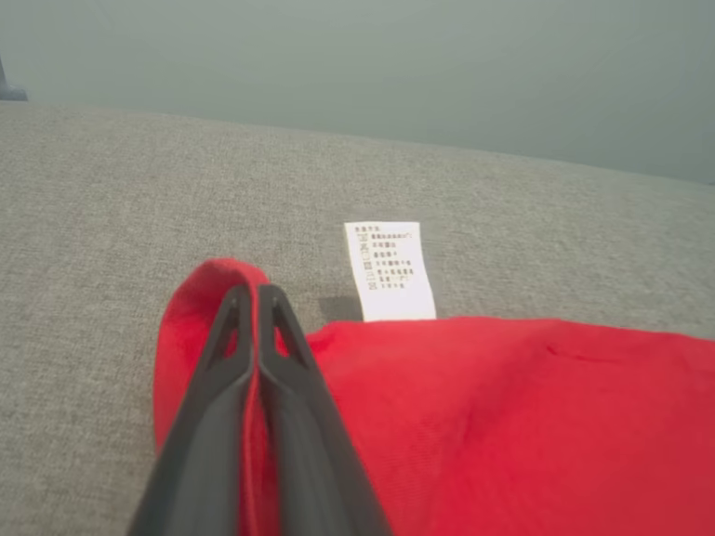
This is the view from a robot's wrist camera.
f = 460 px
Seen from the camera, pixel <54, 342> lies at a depth of 128 mm.
The distance from the camera to pixel <496, 190> is 266 mm.
In camera coordinates, pixel <3, 325> has a depth of 127 mm.
